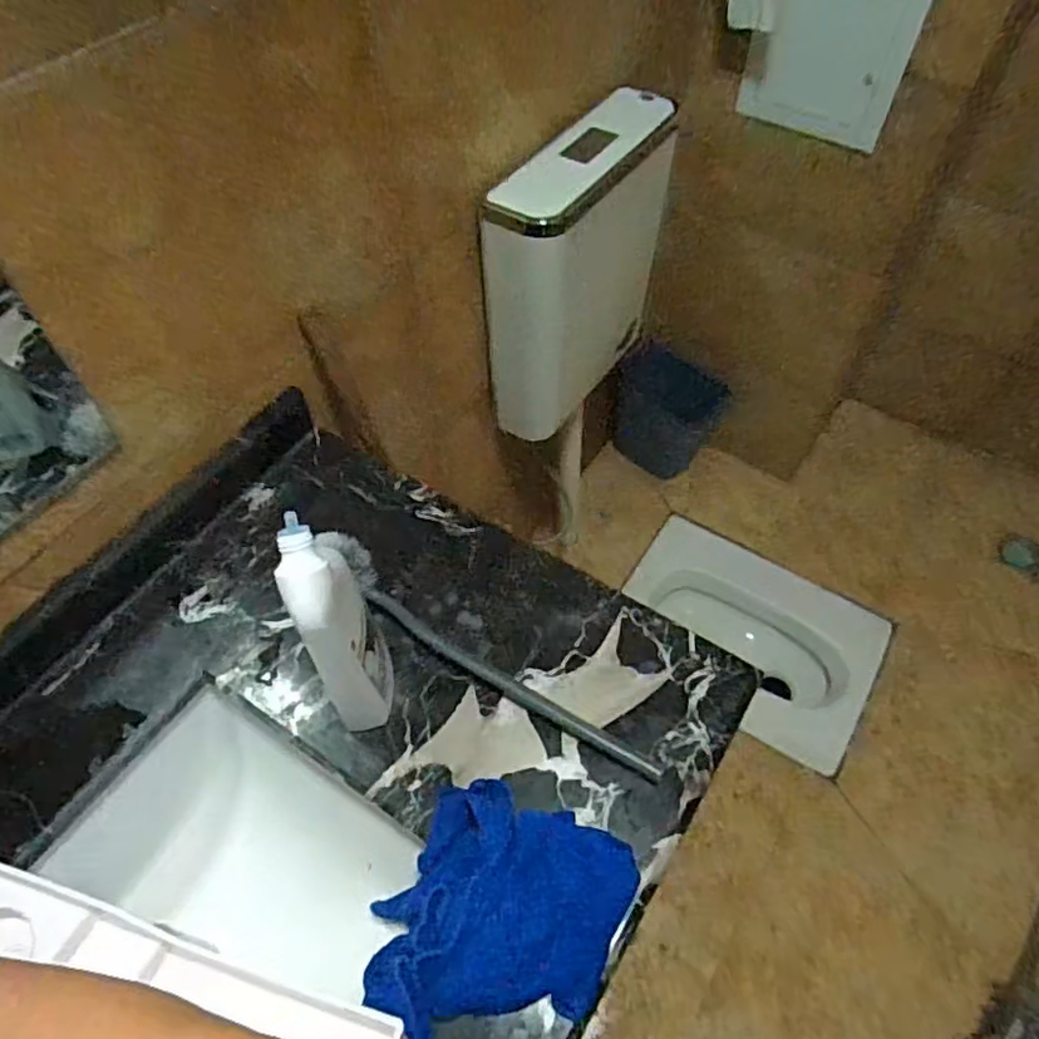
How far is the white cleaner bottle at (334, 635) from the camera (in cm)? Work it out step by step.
Opposite edges: (284, 515), (383, 725)
Physical size ≈ 17.2 cm
Size in pixels = √((383 − 284)² + (725 − 515)²) = 232 px
Focal length ≈ 720 px
Distance = focal length × physical size ÷ size in pixels = 720 × 17.2 ÷ 232 = 53.4 cm
